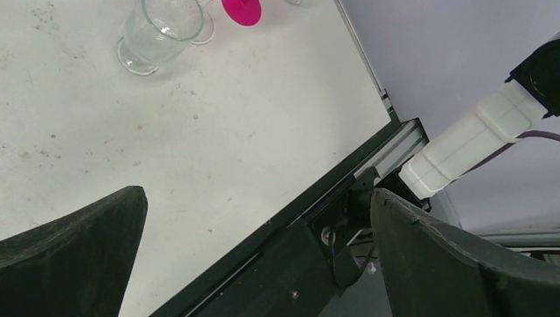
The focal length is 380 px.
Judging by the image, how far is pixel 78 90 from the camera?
16.64 inches

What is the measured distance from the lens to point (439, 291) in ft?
0.295

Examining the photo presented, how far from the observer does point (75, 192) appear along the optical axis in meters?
0.401

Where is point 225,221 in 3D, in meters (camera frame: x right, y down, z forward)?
(-0.073, 0.083, 0.506)

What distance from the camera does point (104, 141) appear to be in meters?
0.429

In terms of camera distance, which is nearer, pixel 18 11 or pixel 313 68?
pixel 18 11

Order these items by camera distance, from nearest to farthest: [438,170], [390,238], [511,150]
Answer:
[390,238] → [438,170] → [511,150]

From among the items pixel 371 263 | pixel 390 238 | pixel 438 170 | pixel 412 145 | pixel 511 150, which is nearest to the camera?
pixel 390 238

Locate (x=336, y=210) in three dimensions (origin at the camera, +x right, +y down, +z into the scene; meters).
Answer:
(0.092, 0.084, 0.628)

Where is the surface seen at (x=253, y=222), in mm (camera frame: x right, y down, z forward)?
(-37, 89, 533)

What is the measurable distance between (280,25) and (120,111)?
1.060 ft

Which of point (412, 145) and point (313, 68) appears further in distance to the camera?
point (412, 145)

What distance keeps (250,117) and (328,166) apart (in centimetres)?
16.8

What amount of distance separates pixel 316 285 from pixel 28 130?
0.431 metres

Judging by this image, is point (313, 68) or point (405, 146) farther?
point (405, 146)

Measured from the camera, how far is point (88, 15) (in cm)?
44.5

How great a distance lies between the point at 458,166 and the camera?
0.470m

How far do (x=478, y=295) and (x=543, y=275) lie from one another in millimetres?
11

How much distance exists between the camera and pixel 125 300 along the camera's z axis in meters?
0.412

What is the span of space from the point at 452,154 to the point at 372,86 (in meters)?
0.334

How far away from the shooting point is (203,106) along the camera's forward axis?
519mm

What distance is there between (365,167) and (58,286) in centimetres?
65.6

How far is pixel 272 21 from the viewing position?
0.633 metres
